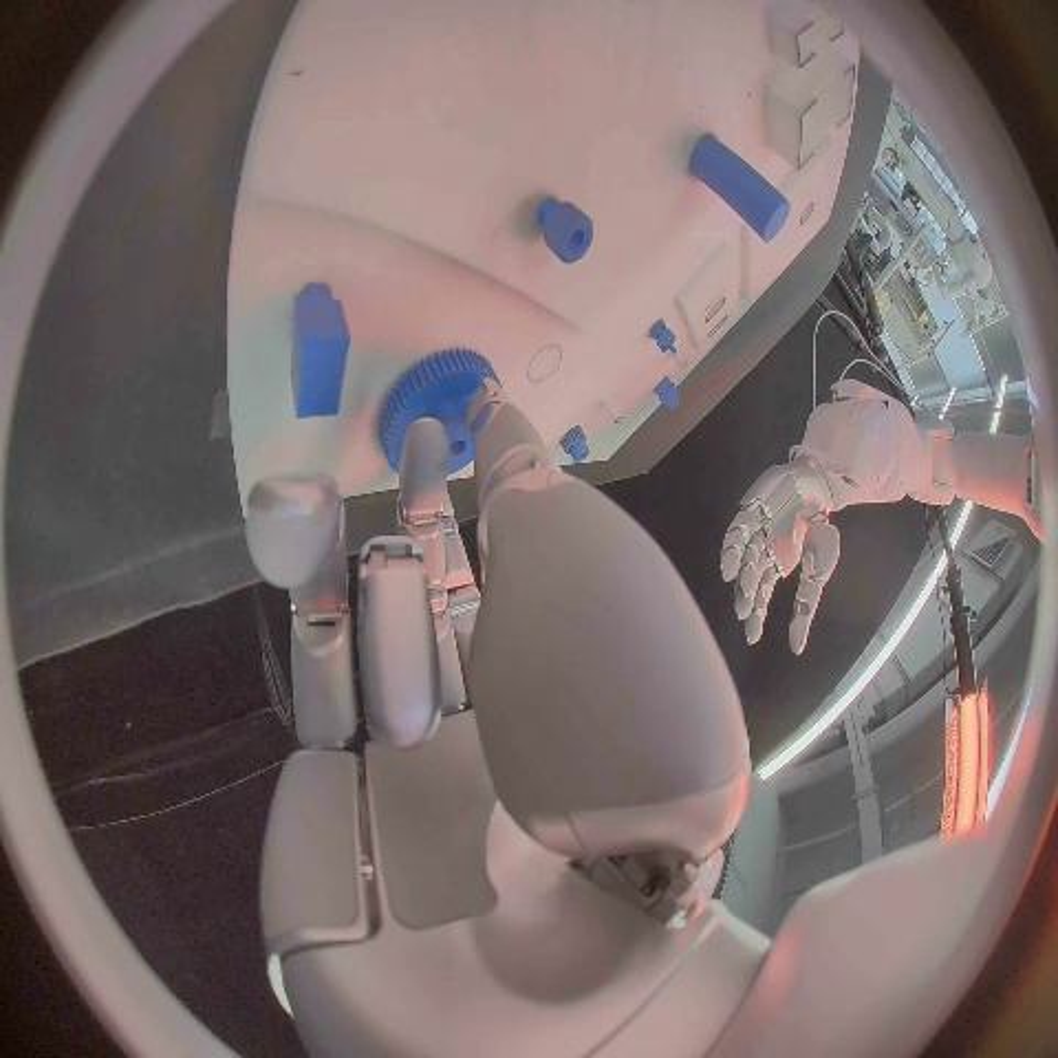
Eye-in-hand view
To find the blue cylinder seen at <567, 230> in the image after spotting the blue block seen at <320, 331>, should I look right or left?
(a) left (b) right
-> (b)
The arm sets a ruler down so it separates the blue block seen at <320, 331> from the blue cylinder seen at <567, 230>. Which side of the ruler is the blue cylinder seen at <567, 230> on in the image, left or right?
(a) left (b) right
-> (b)
